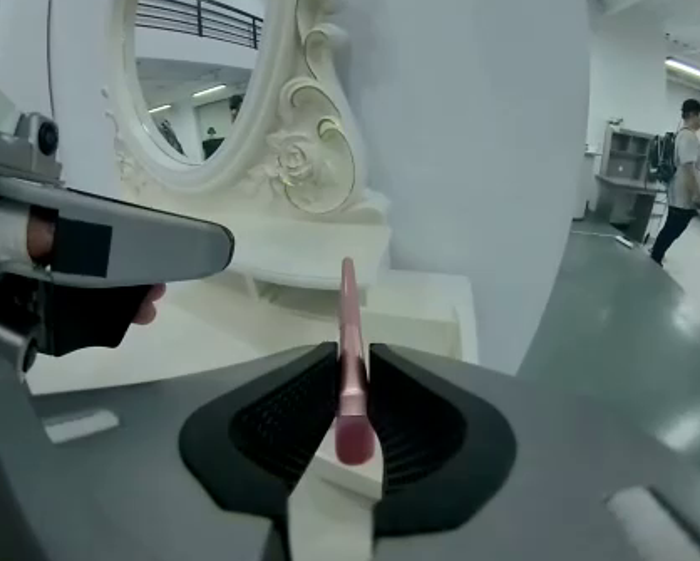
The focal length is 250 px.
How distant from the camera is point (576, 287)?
1636mm

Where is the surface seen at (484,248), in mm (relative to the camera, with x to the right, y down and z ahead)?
(209, -43, 362)

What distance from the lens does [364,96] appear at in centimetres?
29.0

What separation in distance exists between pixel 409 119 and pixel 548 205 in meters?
0.239

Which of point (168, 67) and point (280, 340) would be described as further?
point (168, 67)

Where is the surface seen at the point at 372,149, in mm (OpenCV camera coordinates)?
(33, -187, 330)

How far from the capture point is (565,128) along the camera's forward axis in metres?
0.232

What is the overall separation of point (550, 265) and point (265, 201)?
1.546ft

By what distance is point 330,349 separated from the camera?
10.9cm

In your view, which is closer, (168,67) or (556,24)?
(556,24)

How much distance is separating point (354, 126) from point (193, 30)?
5503 mm

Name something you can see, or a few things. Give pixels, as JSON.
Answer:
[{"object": "makeup stick", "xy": [347, 335]}]

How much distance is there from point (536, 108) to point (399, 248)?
288 millimetres

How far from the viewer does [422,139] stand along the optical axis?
0.991 feet

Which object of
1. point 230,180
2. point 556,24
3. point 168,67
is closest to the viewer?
point 556,24

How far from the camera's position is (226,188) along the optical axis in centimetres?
38.8

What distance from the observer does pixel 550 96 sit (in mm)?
216

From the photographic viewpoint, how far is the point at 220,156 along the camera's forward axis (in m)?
0.343
